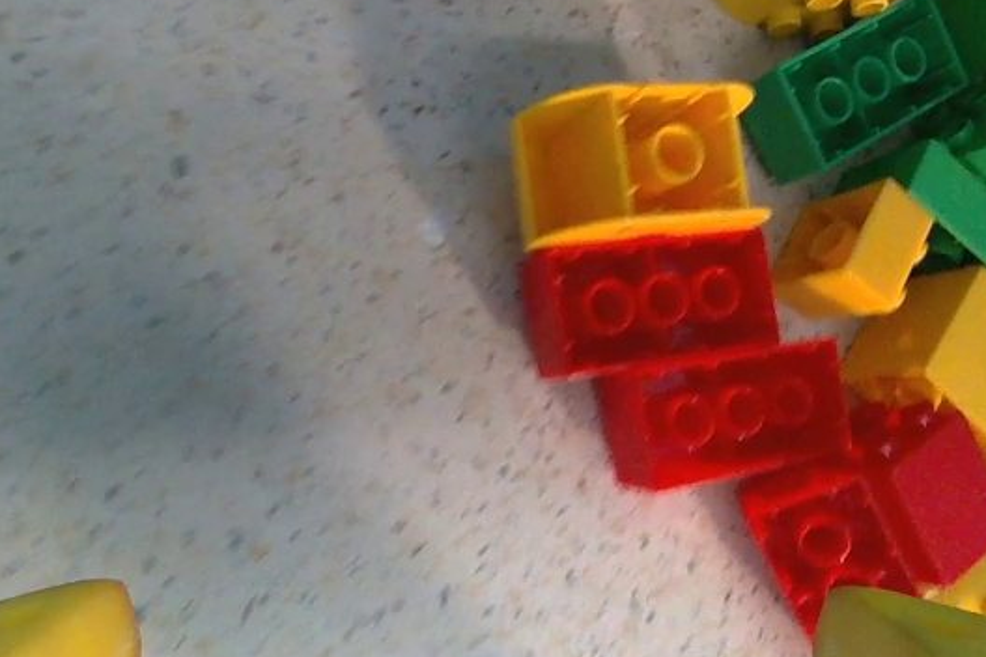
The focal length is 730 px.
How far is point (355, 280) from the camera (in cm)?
18.4
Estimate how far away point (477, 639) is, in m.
0.188
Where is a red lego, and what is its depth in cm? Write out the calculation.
Location: (660, 301)
Endpoints: (527, 316), (772, 289)
Size in pixels = √((772 − 527)² + (316 − 289)²) = 246 px
Real size ≈ 6.7 cm
Depth = focal length × real size / size in pixels = 730 × 6.7 / 246 = 19.9 cm
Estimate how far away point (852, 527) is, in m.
0.191
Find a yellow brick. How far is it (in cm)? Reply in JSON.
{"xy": [962, 344], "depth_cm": 20.0}
